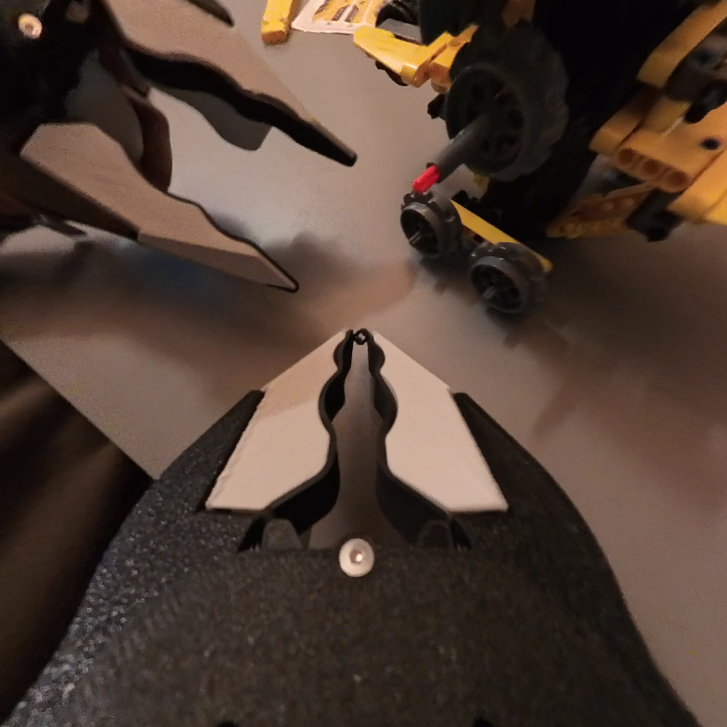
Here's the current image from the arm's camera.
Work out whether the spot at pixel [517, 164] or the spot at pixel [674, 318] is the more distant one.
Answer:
The spot at pixel [674, 318]
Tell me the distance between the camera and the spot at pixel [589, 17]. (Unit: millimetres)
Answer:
Approximately 82 millimeters
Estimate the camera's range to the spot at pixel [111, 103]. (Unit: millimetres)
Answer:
Approximately 134 millimeters
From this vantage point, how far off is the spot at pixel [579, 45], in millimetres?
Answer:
Approximately 87 millimeters
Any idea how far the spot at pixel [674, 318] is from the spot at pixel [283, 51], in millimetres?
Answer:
Approximately 351 millimeters
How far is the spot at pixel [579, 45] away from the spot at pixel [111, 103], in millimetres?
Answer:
Approximately 180 millimeters
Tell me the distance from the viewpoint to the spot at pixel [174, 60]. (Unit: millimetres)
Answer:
Approximately 117 millimeters
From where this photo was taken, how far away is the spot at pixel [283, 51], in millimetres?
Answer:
Approximately 264 millimeters
